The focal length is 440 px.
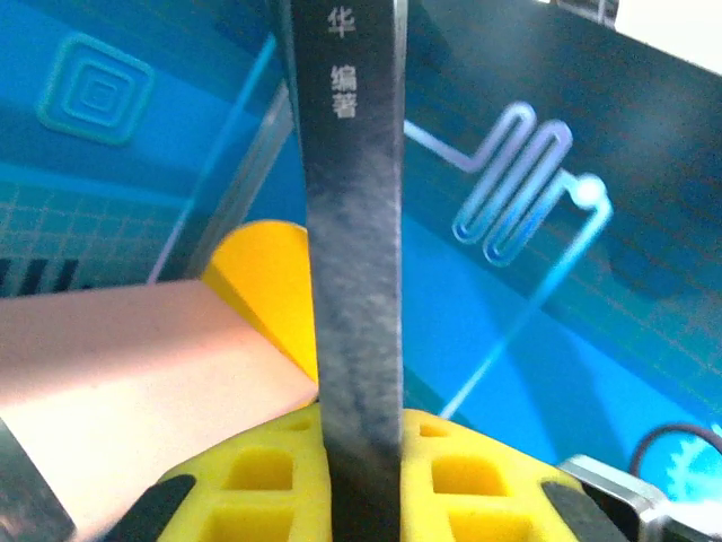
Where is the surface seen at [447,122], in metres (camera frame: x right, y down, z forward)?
(0.124, -0.212, 0.630)

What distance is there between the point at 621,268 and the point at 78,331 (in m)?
0.584

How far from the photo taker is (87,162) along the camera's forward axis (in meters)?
0.556

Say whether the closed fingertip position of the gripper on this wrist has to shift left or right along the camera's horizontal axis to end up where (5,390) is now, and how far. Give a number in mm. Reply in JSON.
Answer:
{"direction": "left", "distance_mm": 224}

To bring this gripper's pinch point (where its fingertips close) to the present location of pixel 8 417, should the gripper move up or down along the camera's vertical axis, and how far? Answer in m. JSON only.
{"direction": "down", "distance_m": 0.053}

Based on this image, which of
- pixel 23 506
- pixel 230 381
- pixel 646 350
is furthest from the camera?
pixel 646 350

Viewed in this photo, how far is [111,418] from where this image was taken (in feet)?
0.976

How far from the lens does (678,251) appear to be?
513 millimetres

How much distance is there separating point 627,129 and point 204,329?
54.6 centimetres

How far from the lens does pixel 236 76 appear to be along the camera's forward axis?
649 mm

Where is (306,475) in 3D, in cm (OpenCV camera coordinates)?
(-0.8, 3.0, 6.4)

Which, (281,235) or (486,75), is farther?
(486,75)

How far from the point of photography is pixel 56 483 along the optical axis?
240 millimetres

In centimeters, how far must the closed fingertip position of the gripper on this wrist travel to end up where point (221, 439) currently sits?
28.4

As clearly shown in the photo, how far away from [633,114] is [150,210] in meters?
0.681

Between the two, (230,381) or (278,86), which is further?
(278,86)

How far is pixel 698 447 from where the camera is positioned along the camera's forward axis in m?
0.511

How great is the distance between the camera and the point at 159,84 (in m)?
0.567

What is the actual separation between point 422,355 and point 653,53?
484mm

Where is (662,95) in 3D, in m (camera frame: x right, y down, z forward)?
(0.358, -0.208, 0.516)

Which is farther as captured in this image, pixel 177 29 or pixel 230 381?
pixel 177 29

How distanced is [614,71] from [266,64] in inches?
19.14

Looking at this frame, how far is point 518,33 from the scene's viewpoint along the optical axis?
0.585 m

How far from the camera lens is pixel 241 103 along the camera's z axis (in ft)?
2.256

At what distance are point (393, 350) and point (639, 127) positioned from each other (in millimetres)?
601

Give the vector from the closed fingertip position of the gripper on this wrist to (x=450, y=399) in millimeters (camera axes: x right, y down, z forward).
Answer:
(130, 154, 548)

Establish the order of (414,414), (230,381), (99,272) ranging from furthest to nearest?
(99,272) → (230,381) → (414,414)
